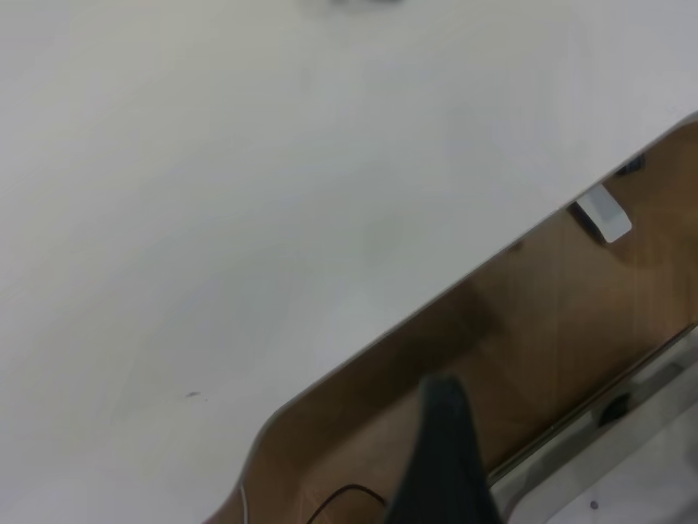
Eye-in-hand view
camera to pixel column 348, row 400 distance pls 4.1 feet
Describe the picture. A large white surface with a rounded corner is seen from above, with a brown floor beyond its edge, a thin dark cable and a blurry dark shape near the bottom.
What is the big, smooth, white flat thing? Probably a tabletop
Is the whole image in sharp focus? No, the dark shape near the bottom is blurred while the edge of the white surface is fairly sharp.
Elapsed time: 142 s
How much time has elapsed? 142 seconds
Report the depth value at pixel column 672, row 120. 1.4 feet
